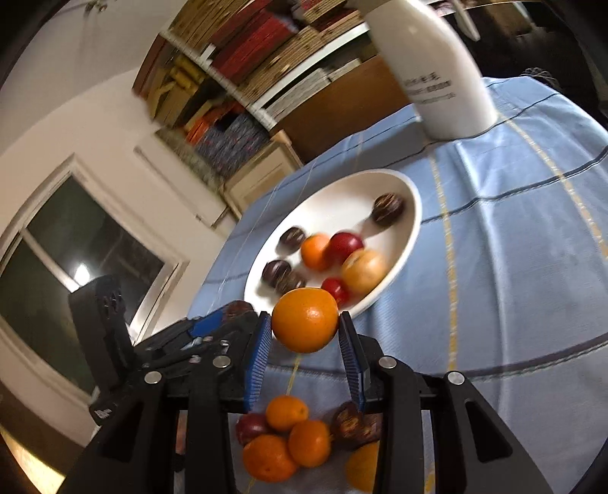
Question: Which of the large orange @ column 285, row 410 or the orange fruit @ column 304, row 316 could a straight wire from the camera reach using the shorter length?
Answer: the orange fruit

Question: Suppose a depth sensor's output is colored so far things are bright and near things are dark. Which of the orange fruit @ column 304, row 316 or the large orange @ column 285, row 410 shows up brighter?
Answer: the large orange

